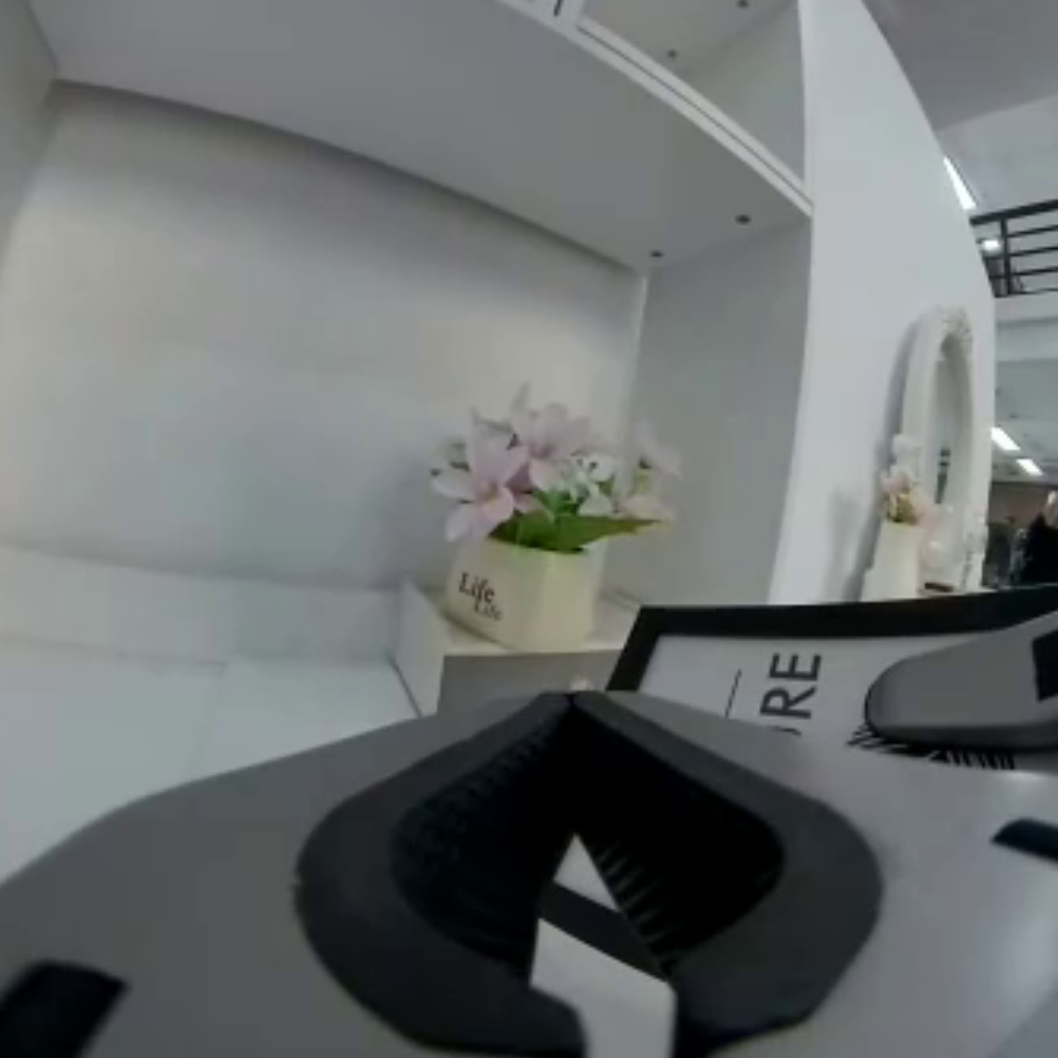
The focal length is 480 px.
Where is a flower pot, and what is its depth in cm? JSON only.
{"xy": [517, 597], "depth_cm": 33.9}
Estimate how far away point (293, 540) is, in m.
0.410
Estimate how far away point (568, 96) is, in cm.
30.1
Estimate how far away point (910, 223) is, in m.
1.033
